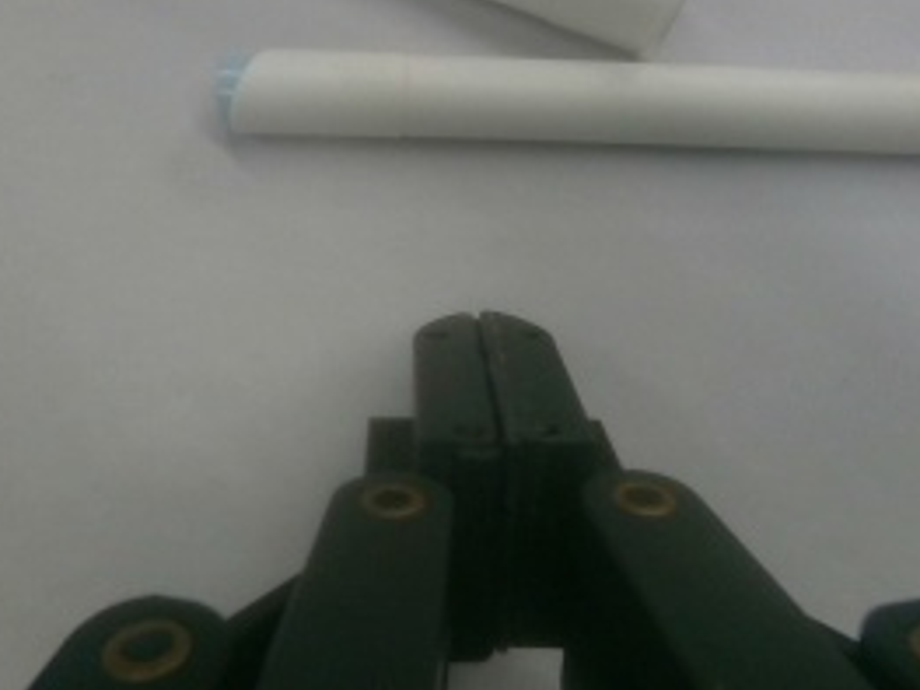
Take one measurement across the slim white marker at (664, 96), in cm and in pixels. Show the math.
Real size ≈ 1.3 cm
Edges: (663, 146), (665, 65)
Size in the image = √((665 − 663)² + (146 − 65)²) = 81 px
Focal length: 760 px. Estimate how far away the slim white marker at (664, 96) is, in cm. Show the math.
Distance from the camera = focal length × real size ÷ size in the image = 760 × 1.3 ÷ 81 = 12.2 cm
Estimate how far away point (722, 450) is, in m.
0.117
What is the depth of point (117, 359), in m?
0.112
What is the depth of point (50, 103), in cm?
12.2
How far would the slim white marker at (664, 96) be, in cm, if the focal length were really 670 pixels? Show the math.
Distance from the camera = focal length × real size ÷ size in the image = 670 × 1.3 ÷ 81 = 10.8 cm
